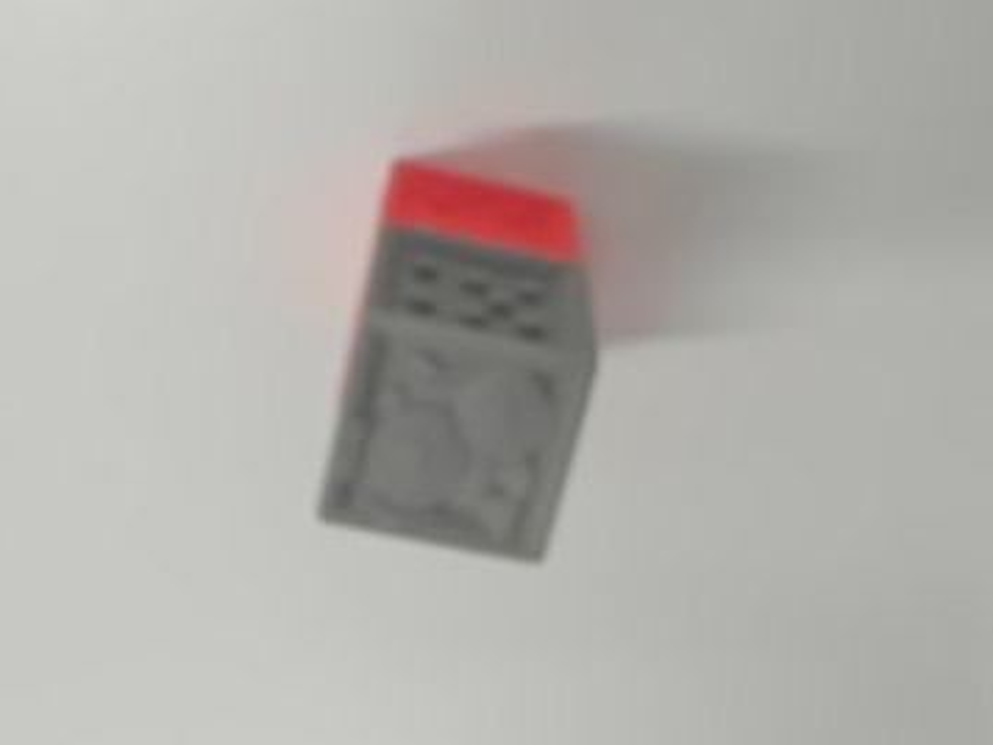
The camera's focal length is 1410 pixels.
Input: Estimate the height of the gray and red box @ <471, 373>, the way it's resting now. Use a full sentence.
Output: The gray and red box @ <471, 373> stands 107 millimeters high.
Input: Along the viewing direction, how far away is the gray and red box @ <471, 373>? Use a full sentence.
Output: Seen from the camera, the gray and red box @ <471, 373> lies at a depth of 310 millimeters.
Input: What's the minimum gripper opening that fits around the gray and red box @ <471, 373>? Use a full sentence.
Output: The gray and red box @ <471, 373> measures 53 millimeters across.
